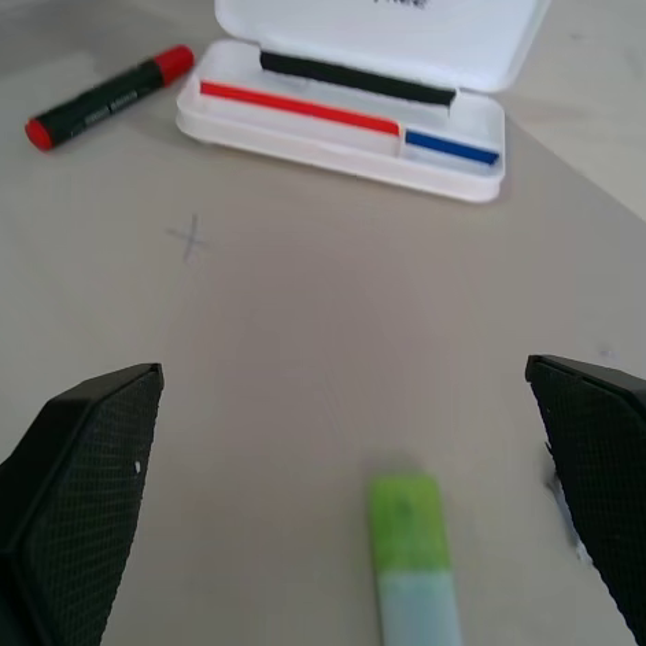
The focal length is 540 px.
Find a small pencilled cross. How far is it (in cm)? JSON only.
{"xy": [192, 240], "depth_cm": 27.8}
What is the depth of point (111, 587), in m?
0.074
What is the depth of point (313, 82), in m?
0.343
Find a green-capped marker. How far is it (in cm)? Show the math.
Location: (409, 535)
Edge pixels: (376, 572), (448, 564)
Size in pixels = sqrt((448 - 376)^2 + (572 - 564)^2) = 72 px
Real size: about 2.7 cm
Distance from the camera = focal length * real size / size in pixels = 540 * 2.7 / 72 = 20.2 cm
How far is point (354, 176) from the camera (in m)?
0.318
